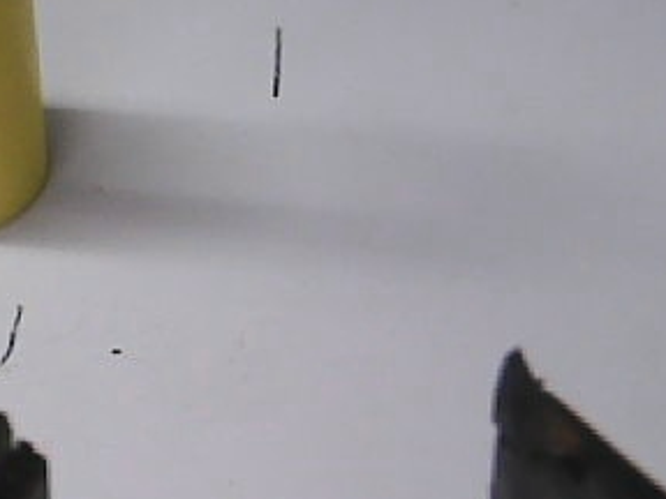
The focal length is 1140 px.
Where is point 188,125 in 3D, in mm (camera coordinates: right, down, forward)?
(-56, -48, 435)

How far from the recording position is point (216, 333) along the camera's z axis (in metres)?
0.387

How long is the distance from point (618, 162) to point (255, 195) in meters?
0.144

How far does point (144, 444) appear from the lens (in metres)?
0.361

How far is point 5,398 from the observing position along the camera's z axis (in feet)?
1.189

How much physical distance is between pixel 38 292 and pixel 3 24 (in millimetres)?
103

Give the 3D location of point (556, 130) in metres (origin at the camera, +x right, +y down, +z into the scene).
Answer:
(0.088, -0.048, 0.460)

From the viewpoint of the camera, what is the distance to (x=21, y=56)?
34.2 cm

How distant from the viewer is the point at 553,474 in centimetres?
9.6

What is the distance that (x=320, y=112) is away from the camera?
17.65 inches

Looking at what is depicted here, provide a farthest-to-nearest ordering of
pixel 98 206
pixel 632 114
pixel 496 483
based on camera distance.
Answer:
pixel 632 114 → pixel 98 206 → pixel 496 483

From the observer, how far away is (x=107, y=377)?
0.372m

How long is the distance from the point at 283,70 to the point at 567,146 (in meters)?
0.116

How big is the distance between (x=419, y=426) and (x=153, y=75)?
0.174 metres

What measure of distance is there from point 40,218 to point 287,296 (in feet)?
0.305

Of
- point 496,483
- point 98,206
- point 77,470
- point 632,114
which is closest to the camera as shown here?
point 496,483

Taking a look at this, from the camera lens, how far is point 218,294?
39.6 centimetres

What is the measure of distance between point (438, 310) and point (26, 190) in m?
0.151

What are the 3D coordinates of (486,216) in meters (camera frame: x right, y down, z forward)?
(0.057, -0.013, 0.432)

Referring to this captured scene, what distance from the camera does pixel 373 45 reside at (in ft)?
1.548

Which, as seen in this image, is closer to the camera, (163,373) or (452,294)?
(163,373)

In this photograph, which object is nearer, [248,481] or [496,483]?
[496,483]

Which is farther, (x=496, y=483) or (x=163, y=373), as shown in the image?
(x=163, y=373)
